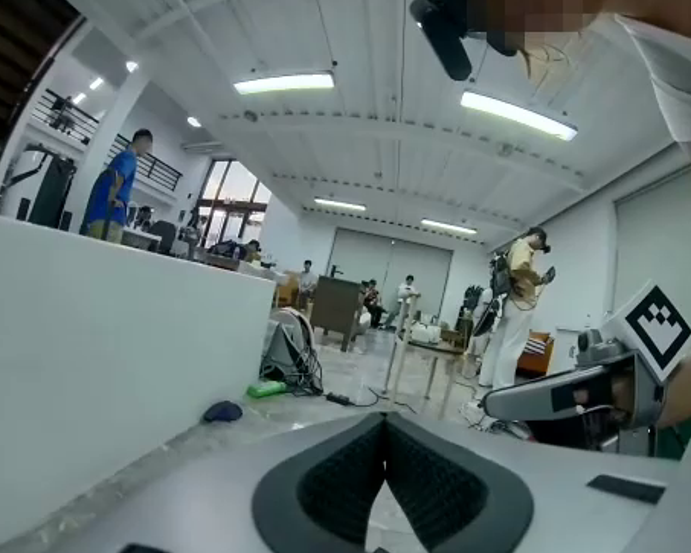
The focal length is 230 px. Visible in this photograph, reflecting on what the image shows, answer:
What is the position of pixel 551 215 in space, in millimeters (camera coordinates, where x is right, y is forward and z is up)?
(3368, 2934, 1129)

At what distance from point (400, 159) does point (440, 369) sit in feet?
10.433

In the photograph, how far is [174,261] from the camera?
0.574 m

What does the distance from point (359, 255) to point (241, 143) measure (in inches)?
126.44

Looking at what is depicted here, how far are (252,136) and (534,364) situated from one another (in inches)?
224.56

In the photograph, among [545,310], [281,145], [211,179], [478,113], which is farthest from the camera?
[211,179]

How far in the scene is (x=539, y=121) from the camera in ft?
4.952

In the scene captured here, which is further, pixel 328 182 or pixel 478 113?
pixel 328 182

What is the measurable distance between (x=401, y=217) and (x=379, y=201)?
1.956ft

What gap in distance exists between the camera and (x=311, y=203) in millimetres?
5347

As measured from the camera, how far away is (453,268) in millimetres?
4687

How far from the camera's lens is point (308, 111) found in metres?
2.910

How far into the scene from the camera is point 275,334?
4.228 feet

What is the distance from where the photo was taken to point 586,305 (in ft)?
6.450

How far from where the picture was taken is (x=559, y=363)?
178.0 centimetres

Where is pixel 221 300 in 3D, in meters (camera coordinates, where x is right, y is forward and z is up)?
(-0.447, 0.801, -0.081)

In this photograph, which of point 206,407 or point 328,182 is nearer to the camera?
point 206,407

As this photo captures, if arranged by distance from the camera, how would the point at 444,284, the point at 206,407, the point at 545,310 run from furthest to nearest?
the point at 444,284 → the point at 545,310 → the point at 206,407

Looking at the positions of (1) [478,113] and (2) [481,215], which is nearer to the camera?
(1) [478,113]

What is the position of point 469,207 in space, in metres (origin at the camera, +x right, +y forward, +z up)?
(2.467, 4.241, 1.460)

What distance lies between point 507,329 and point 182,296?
7.376ft

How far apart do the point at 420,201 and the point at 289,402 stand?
449.7cm

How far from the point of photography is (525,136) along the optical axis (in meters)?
2.064
